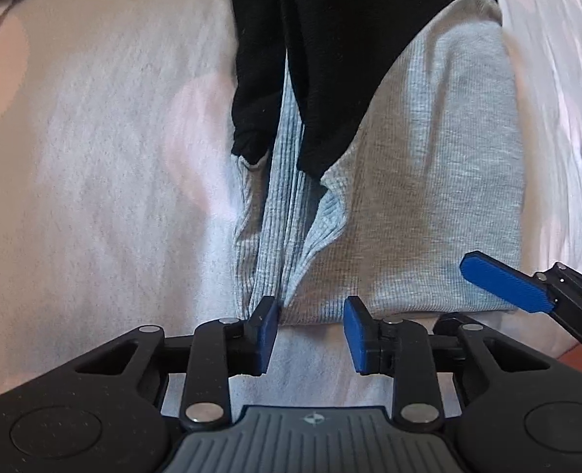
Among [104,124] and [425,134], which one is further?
[425,134]

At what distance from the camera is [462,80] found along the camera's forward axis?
0.20 metres

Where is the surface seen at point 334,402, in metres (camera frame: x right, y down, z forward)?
(0.023, 0.094, 0.192)

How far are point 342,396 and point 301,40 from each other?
18.6 centimetres

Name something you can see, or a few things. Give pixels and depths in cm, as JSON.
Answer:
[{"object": "dotted bedsheet", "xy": [90, 112], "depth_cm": 14.6}]

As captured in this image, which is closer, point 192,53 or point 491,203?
point 192,53

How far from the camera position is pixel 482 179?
0.20 metres

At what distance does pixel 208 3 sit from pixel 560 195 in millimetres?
344

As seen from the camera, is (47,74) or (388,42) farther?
(388,42)

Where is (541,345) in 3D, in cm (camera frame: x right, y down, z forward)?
(23.1, 10.6, 27.3)

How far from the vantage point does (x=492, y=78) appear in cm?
20.3

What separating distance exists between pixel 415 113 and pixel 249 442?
7.08 inches

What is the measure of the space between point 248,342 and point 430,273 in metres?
0.13

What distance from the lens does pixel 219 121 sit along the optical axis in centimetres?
17.0

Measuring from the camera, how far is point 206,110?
0.17 metres

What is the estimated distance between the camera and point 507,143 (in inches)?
7.96

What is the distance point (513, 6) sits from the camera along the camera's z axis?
0.30m

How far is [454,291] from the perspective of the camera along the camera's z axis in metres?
0.20
